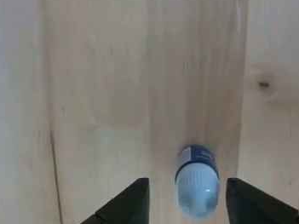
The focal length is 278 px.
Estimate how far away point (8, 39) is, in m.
0.13
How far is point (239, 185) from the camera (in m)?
0.10
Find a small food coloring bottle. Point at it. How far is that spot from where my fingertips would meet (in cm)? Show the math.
Where the fingertips would meet: pixel (193, 193), depth ≈ 10.9 cm
Small food coloring bottle: pixel (196, 183), depth ≈ 10.6 cm
Ahead = object depth − fingertip depth = 10.6 − 10.9 = -0.3 cm
Right of the fingertips ≈ 0.1 cm
Down from the fingertips ≈ -0.4 cm
Straight-line distance = √(ahead² + right² + down²) = √((-0.3)² + 0.1² + (-0.4)²) = 0.5 cm
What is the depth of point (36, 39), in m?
0.13
